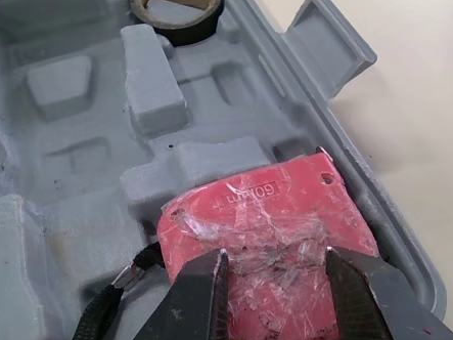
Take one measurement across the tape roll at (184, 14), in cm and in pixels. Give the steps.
True size ≈ 3.8 cm
Opposite edges: (133, 14), (220, 14)
Size in the image = 220 − 133 = 87 px
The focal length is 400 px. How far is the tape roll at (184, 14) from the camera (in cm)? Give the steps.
Distance from the camera = focal length × true size / size in the image = 400 × 3.8 / 87 = 17.5 cm
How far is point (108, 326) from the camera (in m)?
0.11
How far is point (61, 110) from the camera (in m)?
0.15
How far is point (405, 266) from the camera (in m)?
0.11
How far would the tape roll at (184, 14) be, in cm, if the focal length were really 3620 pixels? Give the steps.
Distance from the camera = focal length × true size / size in the image = 3620 × 3.8 / 87 = 158.1 cm
